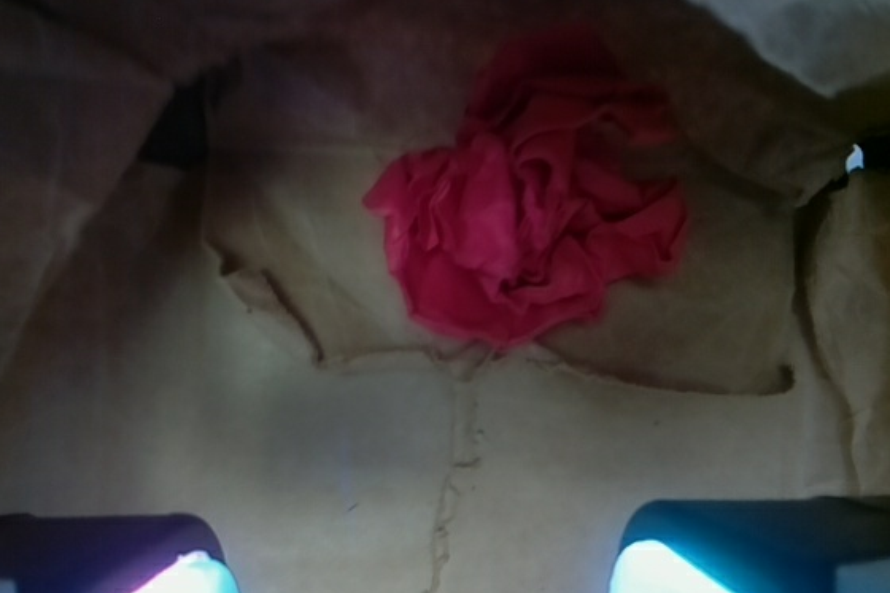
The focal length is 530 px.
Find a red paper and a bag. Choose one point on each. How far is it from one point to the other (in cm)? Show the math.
Red paper: at (526, 234), depth ≈ 9.3 cm
Bag: at (67, 294), depth ≈ 11.3 cm
Offset in the image plane ≈ 9.7 cm
Depth offset = 11.3 - 9.3 = 2.0 cm
Straight-line distance = √(offset in the image plane² + depth offset²) = √(9.7² + 2.0²) = 9.9 cm
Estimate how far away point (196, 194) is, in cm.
12.1
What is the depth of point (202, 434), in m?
0.13
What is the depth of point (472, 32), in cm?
10.9
